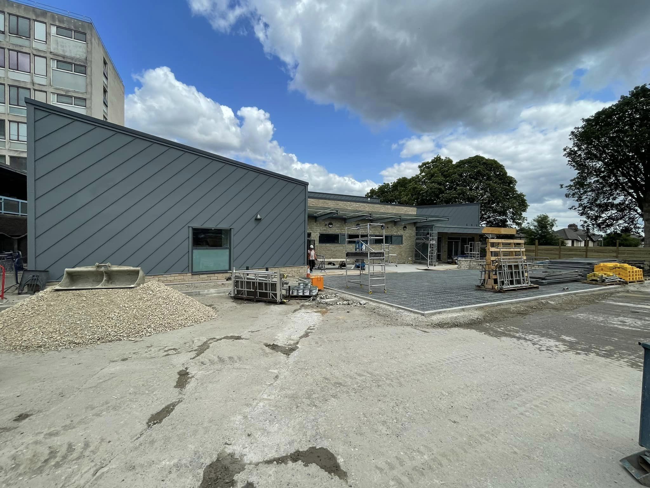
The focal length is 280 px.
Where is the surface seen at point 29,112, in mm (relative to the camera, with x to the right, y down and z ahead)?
(-8629, -3817, 8180)

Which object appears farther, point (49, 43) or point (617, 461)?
point (49, 43)

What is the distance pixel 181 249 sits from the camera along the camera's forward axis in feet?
35.3

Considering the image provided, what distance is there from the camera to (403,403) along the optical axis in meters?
3.29

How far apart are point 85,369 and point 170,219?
7254 mm

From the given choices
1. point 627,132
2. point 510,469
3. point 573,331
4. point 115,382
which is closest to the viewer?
point 510,469

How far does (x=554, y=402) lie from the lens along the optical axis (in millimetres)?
3354

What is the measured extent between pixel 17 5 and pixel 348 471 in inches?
1705

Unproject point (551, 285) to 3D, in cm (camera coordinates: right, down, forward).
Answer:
(1100, 200, 1362)

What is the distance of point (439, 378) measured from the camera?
3930 mm

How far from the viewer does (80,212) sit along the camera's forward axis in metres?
8.82

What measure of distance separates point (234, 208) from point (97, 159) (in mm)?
4729

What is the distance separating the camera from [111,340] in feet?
17.7

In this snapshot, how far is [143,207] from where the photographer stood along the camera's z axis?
9898 mm

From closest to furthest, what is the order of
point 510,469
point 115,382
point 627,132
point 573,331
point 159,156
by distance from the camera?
point 510,469 < point 115,382 < point 573,331 < point 159,156 < point 627,132

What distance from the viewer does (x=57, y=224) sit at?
8492 mm

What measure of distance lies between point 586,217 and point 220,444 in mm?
42353

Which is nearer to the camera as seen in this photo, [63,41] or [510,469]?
[510,469]

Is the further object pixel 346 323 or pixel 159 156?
pixel 159 156

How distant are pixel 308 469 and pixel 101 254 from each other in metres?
9.99

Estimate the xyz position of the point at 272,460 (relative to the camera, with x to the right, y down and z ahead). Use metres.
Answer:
(-0.45, 1.83, 2.37)

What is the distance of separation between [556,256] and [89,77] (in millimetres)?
47489

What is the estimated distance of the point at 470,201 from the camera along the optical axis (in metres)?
36.1
